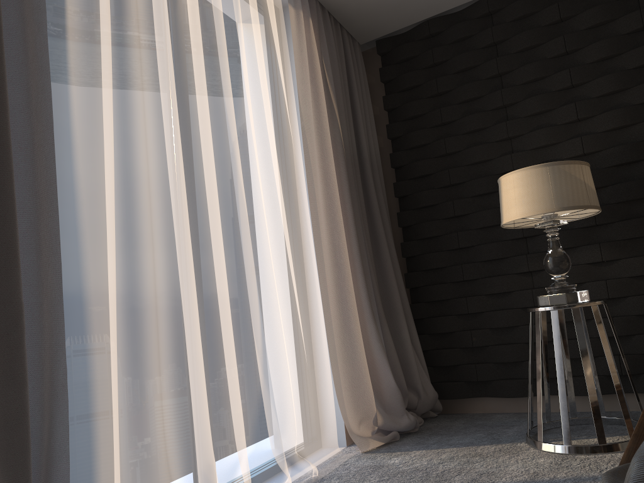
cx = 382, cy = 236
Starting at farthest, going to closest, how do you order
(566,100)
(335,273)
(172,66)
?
(566,100)
(335,273)
(172,66)

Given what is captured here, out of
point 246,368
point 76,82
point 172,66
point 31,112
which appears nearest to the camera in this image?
point 31,112

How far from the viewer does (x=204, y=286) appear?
6.36 feet

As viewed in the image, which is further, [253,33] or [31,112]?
[253,33]

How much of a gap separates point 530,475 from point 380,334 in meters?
1.18

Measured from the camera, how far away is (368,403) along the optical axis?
281cm

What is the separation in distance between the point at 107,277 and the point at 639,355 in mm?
2528

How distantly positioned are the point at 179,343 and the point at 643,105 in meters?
2.56

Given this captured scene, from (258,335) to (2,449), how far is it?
1119mm

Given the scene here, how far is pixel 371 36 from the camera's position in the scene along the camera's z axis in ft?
12.2

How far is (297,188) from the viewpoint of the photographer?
8.77 feet

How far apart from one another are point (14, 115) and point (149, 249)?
21.3 inches

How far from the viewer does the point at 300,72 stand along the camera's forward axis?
2886 mm

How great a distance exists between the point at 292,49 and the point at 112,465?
244cm

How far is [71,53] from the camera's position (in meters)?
1.58

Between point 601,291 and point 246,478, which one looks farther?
point 601,291

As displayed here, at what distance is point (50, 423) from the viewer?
4.02 feet

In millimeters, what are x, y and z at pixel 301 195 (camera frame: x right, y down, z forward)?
(-401, -201, 2727)

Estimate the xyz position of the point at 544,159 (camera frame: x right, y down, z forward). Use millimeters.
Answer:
(929, -440, 3182)

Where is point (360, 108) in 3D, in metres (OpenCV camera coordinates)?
(-0.14, -0.83, 3.60)

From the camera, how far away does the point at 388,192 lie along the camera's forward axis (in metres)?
3.74

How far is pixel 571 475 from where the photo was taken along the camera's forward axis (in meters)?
2.02

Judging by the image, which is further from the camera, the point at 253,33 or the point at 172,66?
the point at 253,33
